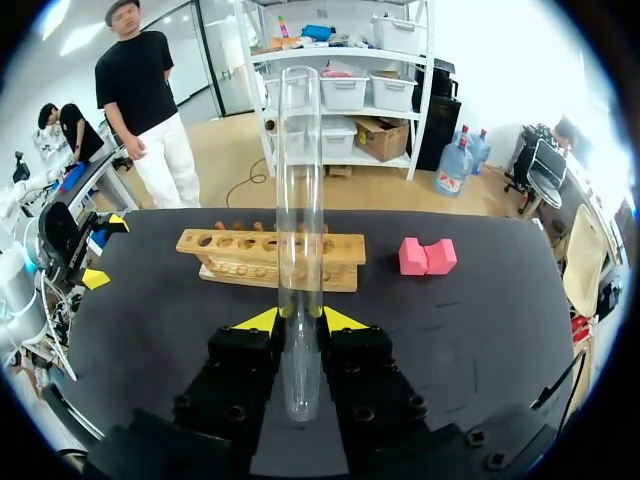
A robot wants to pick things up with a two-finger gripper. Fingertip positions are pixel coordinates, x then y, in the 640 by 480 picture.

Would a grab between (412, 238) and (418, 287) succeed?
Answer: Yes

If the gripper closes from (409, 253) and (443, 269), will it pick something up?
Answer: No

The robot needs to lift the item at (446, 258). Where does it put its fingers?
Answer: [[424, 245], [429, 279]]

